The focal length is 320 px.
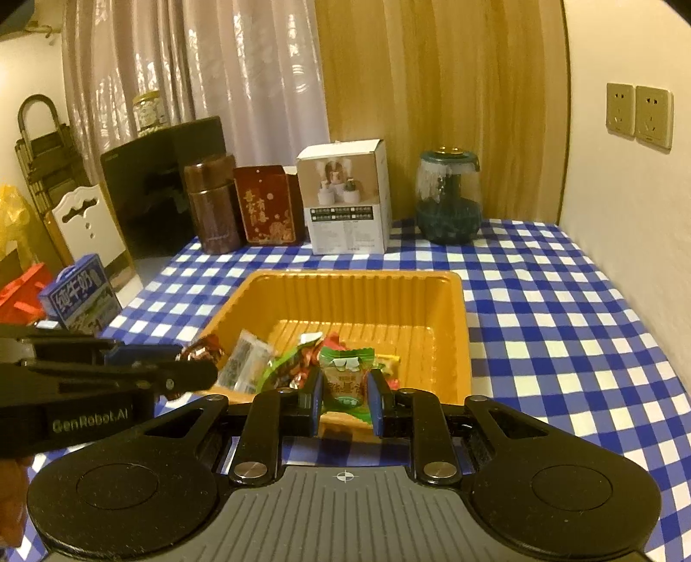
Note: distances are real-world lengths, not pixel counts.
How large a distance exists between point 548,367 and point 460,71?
0.536m

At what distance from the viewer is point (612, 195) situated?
15.56 inches

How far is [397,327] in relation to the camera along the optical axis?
401 mm

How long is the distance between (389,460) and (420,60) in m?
0.636

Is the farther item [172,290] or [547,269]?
[172,290]

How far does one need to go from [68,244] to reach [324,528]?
1.526 m

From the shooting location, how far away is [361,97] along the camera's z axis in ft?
1.757

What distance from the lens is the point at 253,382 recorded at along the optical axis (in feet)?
1.055

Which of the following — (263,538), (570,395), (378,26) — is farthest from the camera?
(378,26)

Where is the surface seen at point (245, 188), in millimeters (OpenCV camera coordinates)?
(-187, -208, 568)

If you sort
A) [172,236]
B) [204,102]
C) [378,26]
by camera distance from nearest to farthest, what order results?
[378,26] → [172,236] → [204,102]

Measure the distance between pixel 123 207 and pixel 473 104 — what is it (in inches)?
39.28

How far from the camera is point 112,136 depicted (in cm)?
138.8

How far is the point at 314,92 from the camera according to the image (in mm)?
1228

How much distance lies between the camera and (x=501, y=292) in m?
0.434

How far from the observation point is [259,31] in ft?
3.540

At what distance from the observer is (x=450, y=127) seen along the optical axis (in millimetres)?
546

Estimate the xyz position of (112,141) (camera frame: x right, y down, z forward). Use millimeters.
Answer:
(-1405, -954, 1407)

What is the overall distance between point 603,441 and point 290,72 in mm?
1608

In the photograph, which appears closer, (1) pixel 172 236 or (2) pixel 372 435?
(2) pixel 372 435

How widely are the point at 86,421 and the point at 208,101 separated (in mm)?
1697

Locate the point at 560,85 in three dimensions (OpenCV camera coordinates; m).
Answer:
(0.440, -0.435, 0.439)

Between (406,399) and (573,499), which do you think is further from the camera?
(406,399)
